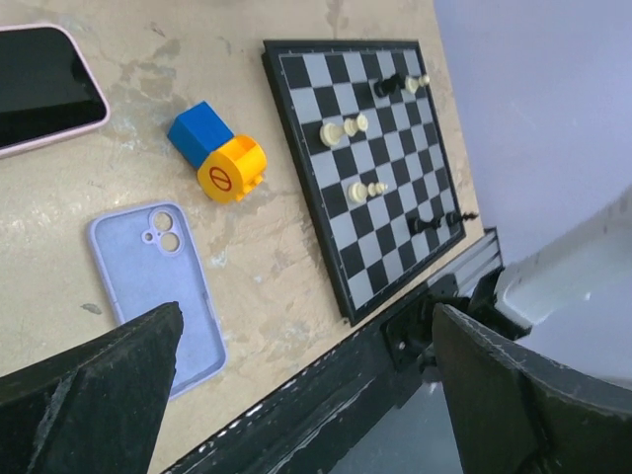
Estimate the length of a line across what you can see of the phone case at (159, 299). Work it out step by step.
Actual size: about 7.5 cm
Opposite edges: (116, 314), (206, 284)
Apparent size = sqrt((206 - 116)^2 + (314 - 284)^2) = 95 px
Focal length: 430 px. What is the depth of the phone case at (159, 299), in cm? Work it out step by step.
Distance = focal length * actual size / apparent size = 430 * 7.5 / 95 = 33.9 cm
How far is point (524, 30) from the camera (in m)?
0.685
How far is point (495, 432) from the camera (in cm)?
9.3
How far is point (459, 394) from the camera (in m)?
0.117
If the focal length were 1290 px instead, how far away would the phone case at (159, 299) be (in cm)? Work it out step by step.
Distance = focal length * actual size / apparent size = 1290 * 7.5 / 95 = 101.8 cm
